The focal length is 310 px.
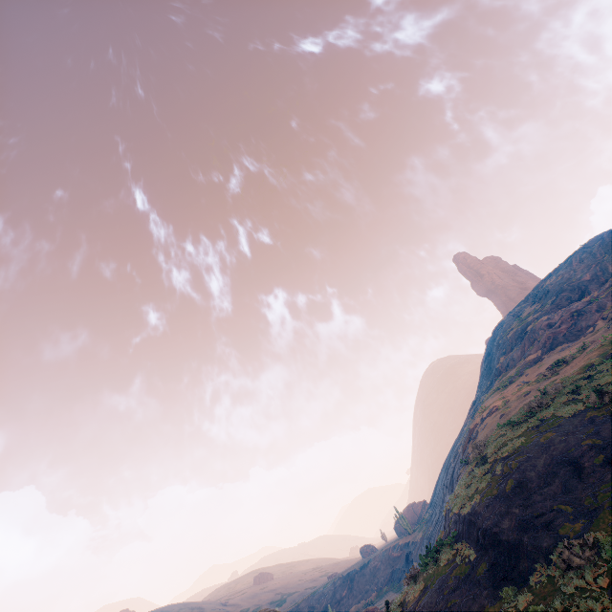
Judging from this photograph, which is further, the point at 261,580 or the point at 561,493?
the point at 261,580

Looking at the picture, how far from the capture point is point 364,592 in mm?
47594

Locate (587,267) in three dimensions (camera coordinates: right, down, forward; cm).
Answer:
(3851, -530, 4184)

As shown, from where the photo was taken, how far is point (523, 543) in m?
10.7

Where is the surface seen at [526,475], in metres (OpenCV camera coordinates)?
(9.18, 7.07, 12.75)

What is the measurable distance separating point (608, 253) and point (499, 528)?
149 ft

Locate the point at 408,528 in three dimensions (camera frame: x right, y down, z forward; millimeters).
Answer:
(16303, 35261, 48531)

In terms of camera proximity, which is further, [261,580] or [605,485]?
[261,580]

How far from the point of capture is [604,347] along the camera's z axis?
2073 centimetres

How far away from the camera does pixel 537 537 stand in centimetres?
1050

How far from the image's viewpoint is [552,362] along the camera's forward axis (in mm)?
27703

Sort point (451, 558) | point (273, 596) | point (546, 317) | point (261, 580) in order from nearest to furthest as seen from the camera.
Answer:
1. point (451, 558)
2. point (546, 317)
3. point (273, 596)
4. point (261, 580)

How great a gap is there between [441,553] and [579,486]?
6.19 meters

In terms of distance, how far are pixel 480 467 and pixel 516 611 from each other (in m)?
6.91

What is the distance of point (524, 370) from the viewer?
32531mm

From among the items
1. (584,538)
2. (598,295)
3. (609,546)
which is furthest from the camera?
(598,295)

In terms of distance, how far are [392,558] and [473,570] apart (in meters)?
47.3

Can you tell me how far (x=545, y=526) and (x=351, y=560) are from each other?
3535 inches

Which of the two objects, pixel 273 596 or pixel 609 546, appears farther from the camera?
pixel 273 596

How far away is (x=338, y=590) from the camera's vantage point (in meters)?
49.8

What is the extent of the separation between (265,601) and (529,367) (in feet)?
231

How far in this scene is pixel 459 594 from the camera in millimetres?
11047

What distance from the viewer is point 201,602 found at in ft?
229
